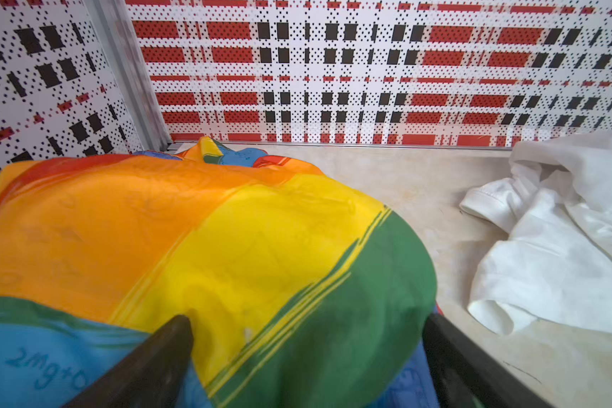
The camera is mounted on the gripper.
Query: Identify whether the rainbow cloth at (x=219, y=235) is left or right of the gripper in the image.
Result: Left, I think.
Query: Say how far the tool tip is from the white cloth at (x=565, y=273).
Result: 259 millimeters away.
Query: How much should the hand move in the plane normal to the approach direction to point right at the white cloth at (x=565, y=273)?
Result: Aligning the claw with the white cloth at (x=565, y=273) in the gripper frame takes 231 millimeters to the right and 67 millimeters down.
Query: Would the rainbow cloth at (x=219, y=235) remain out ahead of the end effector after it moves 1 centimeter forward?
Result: Yes.
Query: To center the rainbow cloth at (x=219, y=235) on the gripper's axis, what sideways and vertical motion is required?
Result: The gripper should go 34 millimeters to the left and 28 millimeters up.
